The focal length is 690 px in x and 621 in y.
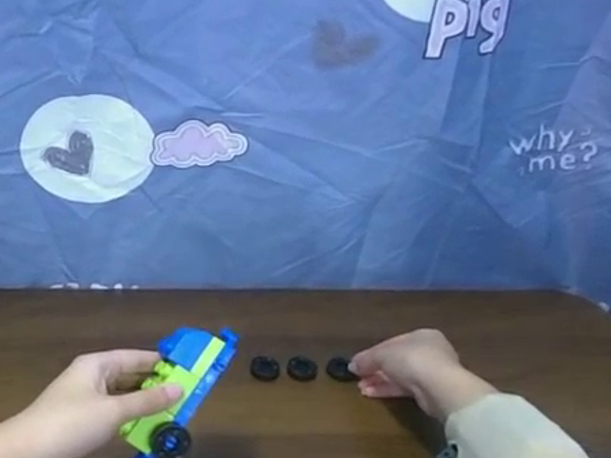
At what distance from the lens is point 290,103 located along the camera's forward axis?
0.631 m

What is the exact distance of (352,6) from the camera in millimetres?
573

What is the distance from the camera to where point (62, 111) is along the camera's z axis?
1.887 feet

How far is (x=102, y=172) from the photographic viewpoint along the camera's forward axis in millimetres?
631

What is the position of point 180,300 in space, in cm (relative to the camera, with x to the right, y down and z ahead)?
(-13.9, 8.9, 76.4)

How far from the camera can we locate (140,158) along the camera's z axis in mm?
632

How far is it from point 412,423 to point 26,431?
0.368m

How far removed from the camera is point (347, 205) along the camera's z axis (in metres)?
0.725

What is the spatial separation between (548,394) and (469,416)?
0.230 m

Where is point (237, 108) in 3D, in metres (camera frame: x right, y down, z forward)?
(-0.063, -0.125, 0.634)

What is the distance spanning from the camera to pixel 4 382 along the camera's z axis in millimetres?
612

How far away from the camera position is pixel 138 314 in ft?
2.398

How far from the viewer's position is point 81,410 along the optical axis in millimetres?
403

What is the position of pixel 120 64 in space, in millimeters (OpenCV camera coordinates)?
(-157, -157, 565)
